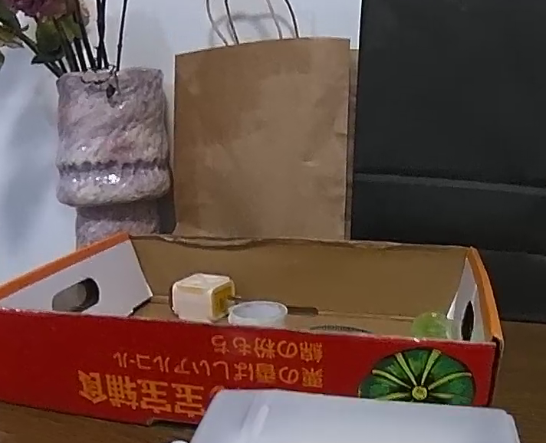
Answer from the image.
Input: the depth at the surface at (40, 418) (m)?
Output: 0.328
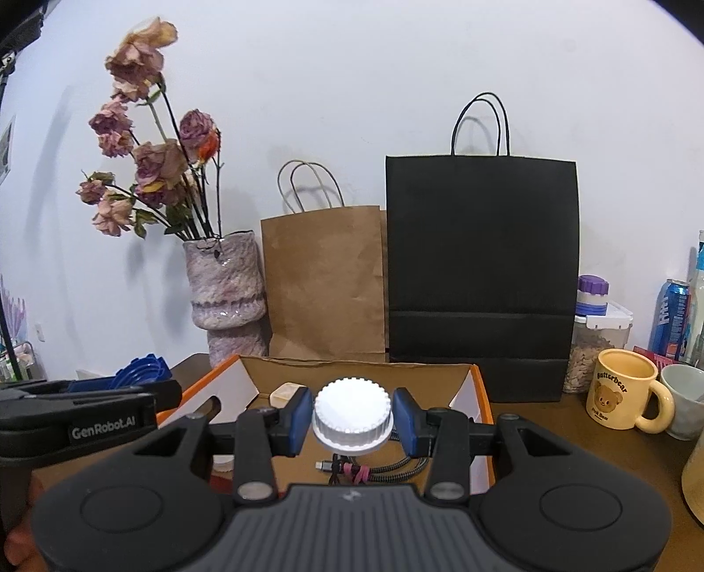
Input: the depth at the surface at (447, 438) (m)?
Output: 0.078
